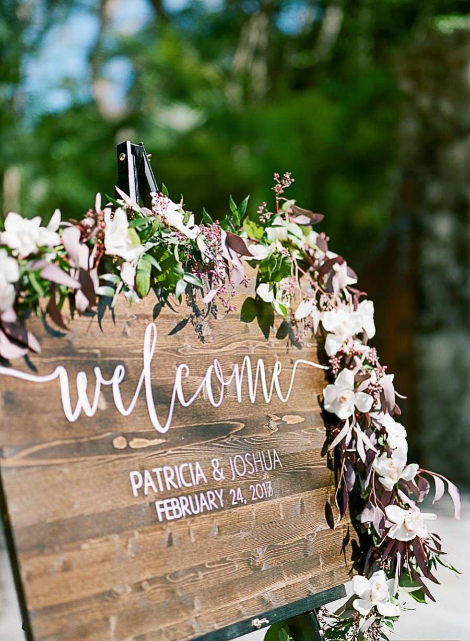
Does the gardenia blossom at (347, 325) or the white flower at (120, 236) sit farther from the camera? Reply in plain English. In this photo, of the gardenia blossom at (347, 325) and the white flower at (120, 236), the more distant one is the gardenia blossom.
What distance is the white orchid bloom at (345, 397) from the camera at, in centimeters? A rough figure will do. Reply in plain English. Seen from the camera, the white orchid bloom at (345, 397) lies at a depth of 149 centimeters.
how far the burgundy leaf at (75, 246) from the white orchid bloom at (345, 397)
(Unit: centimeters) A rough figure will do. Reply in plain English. The vector from the burgundy leaf at (75, 246) to the white orchid bloom at (345, 397) has a length of 49 centimeters.
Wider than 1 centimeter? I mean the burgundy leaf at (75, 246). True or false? true
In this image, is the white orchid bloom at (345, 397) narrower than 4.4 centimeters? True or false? false
